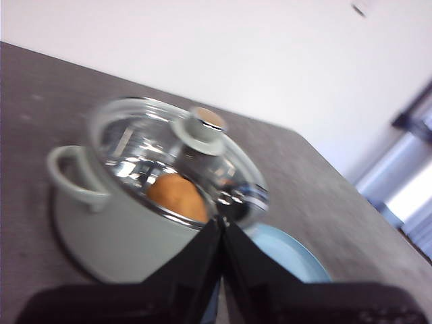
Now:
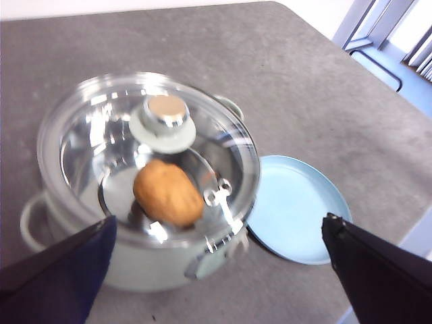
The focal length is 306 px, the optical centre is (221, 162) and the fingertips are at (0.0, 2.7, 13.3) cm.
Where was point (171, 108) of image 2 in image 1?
[213, 121]
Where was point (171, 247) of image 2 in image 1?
[179, 221]
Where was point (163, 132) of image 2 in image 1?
[200, 134]
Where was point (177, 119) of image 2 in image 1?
[216, 126]
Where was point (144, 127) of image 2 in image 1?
[185, 130]
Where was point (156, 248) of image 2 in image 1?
[167, 218]
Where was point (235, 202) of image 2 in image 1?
[240, 222]
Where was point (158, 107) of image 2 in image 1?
[204, 116]
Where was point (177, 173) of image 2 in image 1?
[192, 188]
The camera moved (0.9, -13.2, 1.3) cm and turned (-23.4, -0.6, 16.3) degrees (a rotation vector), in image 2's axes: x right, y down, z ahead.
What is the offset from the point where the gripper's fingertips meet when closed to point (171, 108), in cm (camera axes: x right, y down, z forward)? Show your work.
In image 1: (213, 121)
Lens distortion: small
Corrected for the turn = (213, 121) rotated by (23.4, 0.6, -16.3) degrees = (183, -16)
Disparity in y = -16 - 108 = -124 px
Pixels from centre = -16 - 162 = -178 px
Depth = (focal length * move down - pixels from centre * move ahead) / disparity = (306 * (-13.2) - (-178) * 1.3) / (-124) = (-4039.2 - (-231.4)) / (-124) = -3807.8 / (-124) = 30.7 cm
Right of the camera = (x - centre x) * depth / focal length = (171 - 221) * 30.7 / 306 = -5.0 cm
Down from the camera = (y - centre y) * depth / focal length = (108 - 162) * 30.7 / 306 = -5.4 cm
Offset = (right, down, depth) - fingertips = (-5.0, -5.4, 30.7) - (0.0, 2.7, 13.3) = (-5.0, -8.1, 17.4) cm
Between the fingers? no
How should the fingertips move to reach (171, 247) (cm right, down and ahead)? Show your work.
In image 1: (179, 221)
Lens distortion: small
Corrected for the turn = (179, 221) rotated by (23.4, 0.6, -16.3) degrees = (183, 105)
Disparity in y = 105 - 247 = -142 px
Pixels from centre = 105 - 162 = -57 px
Depth = (focal length * move down - pixels from centre * move ahead) / disparity = (306 * (-13.2) - (-57) * 1.3) / (-142) = (-4039.2 - (-74.1)) / (-142) = -3965.1 / (-142) = 27.9 cm
Right of the camera = (x - centre x) * depth / focal length = (171 - 221) * 27.9 / 306 = -4.6 cm
Down from the camera = (y - centre y) * depth / focal length = (247 - 162) * 27.9 / 306 = 7.8 cm
Offset = (right, down, depth) - fingertips = (-4.6, 7.8, 27.9) - (0.0, 2.7, 13.3) = (-4.6, 5.1, 14.6) cm
Between the fingers? no
